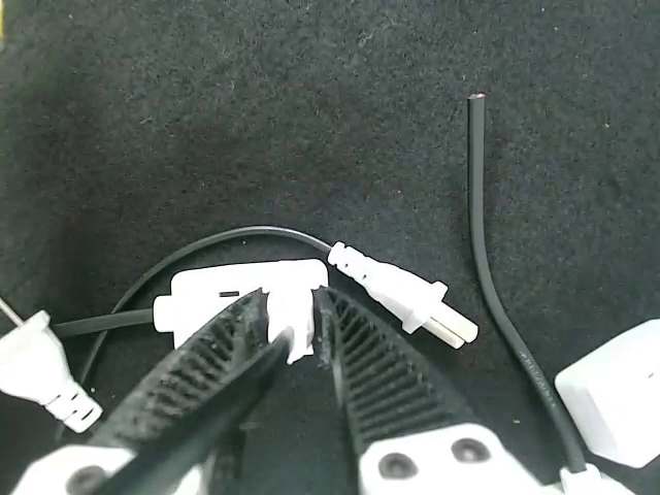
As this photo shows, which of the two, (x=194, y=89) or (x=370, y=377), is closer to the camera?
(x=370, y=377)

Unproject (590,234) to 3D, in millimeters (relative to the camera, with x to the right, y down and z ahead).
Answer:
(94, -2, 166)

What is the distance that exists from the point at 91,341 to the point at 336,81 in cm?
12.2

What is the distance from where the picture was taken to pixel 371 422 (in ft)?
0.284

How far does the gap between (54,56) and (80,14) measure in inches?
0.68

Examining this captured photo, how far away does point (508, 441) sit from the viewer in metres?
0.161

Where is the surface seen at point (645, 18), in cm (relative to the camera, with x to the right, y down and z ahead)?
(11.7, -8.2, 17.0)

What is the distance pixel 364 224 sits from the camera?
163 millimetres

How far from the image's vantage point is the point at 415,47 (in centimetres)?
16.7

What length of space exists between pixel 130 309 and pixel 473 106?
0.137m

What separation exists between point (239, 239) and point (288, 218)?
0.060 ft

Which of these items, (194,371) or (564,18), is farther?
(564,18)

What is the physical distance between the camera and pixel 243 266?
14.8 cm

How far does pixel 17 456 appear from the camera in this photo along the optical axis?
0.155 meters

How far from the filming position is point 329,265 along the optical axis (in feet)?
0.528

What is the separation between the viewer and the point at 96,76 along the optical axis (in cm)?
16.3

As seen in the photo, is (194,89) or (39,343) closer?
(39,343)

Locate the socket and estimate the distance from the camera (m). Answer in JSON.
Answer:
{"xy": [222, 288], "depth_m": 0.147}
